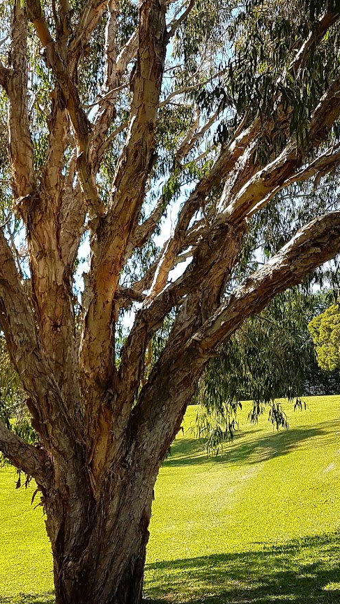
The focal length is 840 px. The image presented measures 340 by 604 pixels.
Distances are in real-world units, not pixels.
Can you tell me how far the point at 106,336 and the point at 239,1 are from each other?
13.7ft

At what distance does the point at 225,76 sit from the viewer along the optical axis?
7.64 metres

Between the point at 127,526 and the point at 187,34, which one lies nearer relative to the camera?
the point at 127,526

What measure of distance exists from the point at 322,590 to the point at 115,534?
1933 mm

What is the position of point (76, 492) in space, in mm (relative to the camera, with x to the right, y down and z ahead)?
(-755, 1546, 6798)

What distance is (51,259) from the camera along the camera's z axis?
7289 millimetres

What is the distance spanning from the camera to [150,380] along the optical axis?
6.82 meters

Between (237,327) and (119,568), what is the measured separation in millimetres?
2171

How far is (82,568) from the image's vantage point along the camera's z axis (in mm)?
6729

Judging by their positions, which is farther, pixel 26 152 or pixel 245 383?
pixel 245 383

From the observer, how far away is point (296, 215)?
10.1m

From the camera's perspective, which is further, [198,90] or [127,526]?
[198,90]

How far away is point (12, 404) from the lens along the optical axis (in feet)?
33.9

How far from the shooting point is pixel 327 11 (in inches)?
237

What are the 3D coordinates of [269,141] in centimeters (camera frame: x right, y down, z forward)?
(77, -125, 656)

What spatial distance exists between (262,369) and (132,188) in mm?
3798

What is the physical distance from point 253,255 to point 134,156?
11.8 ft

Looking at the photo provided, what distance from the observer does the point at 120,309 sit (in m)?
8.52

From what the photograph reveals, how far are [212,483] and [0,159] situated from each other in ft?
37.0

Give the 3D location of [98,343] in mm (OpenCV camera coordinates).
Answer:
(-598, 347, 7023)

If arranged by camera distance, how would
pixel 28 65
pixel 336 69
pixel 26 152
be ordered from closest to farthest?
pixel 336 69, pixel 26 152, pixel 28 65

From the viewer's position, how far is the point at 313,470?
17901 mm

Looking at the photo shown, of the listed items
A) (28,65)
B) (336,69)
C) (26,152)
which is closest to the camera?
(336,69)
